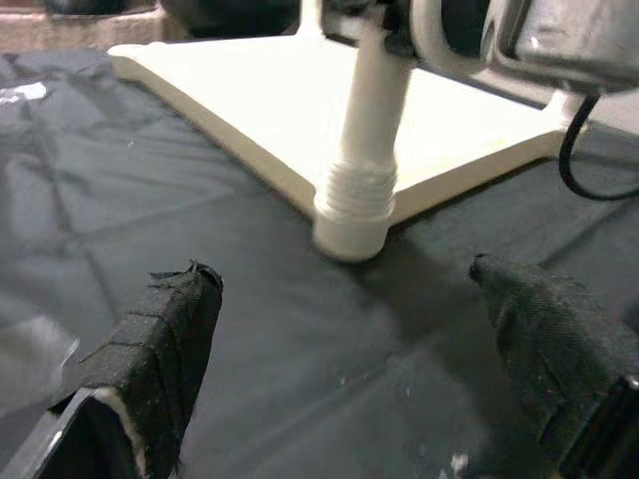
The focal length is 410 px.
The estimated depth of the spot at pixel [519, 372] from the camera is 0.08 m.
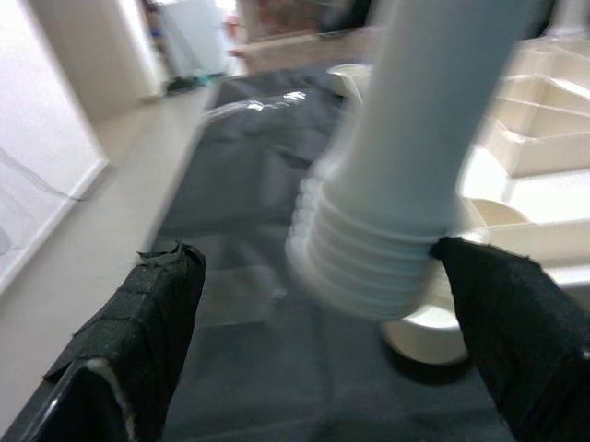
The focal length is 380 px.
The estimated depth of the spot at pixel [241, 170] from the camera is 0.41 m.
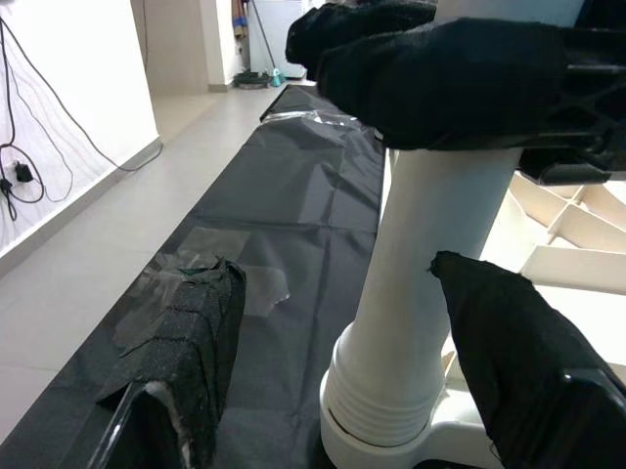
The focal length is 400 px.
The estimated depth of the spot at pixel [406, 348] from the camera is 0.15 m.
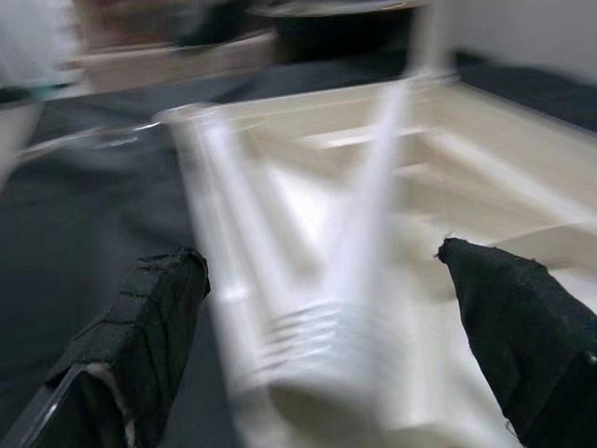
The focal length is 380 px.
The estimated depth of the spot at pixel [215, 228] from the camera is 0.27 m.
